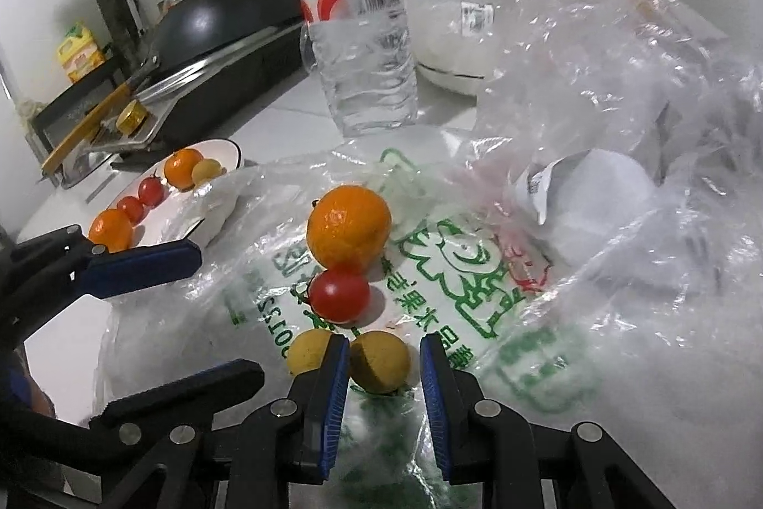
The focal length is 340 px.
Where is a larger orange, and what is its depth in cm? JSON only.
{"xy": [350, 223], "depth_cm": 15.3}
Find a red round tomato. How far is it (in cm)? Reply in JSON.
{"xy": [338, 293], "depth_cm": 14.8}
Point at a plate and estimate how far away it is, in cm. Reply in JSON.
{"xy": [200, 230], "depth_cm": 16.9}
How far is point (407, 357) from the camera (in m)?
0.129
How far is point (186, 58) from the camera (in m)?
0.351
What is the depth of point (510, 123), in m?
0.155
